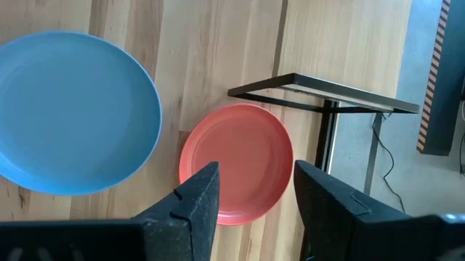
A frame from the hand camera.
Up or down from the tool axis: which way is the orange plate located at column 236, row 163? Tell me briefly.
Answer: Move down.
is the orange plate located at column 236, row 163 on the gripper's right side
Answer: No.
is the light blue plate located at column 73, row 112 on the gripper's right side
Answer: No.
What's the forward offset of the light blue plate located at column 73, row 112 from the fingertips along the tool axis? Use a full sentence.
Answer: Looking down the gripper's axis, the fingertips are behind the light blue plate located at column 73, row 112 by 20.0 centimetres.
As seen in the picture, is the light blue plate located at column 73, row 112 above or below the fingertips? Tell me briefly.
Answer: In the picture, the light blue plate located at column 73, row 112 is above the fingertips.
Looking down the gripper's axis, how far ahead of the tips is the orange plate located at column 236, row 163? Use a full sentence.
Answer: In the gripper's forward direction, the gap from the tips to the orange plate located at column 236, row 163 measures 26.1 centimetres.
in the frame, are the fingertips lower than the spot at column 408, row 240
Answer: No.
